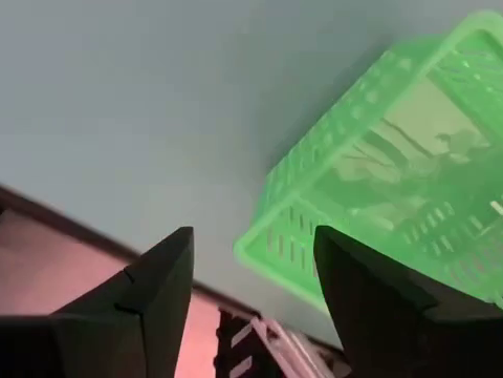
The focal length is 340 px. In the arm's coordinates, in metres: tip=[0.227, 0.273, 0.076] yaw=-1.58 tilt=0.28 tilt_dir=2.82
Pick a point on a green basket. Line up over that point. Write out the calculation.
Green basket: at (424, 168)
Going straight down, the gripper lands at: (266, 138)
Offset right in the picture ≈ 0.079 m
Offset up in the picture ≈ -0.011 m
Picture right, in the arm's axes = (cos(yaw), sin(yaw)) = (cos(-1.58), sin(-1.58)) = (-0.009, -1.000)
Picture up, in the arm's axes = (-sin(yaw), cos(yaw)) = (1.000, -0.009)
Move = offset right × picture right + offset up × picture up = 0.079 × (-0.009, -1.000) + (-0.011) × (1.000, -0.009) = (-0.012, -0.079) m
Goal = tip + move = (0.227, 0.273) + (-0.012, -0.079) = (0.215, 0.194) m
Length of the move = √((-0.012)² + (-0.079)²) = 0.080 m
Lined up before the move (within 0.02 m)? 0.080 ≥ 0.02, so no
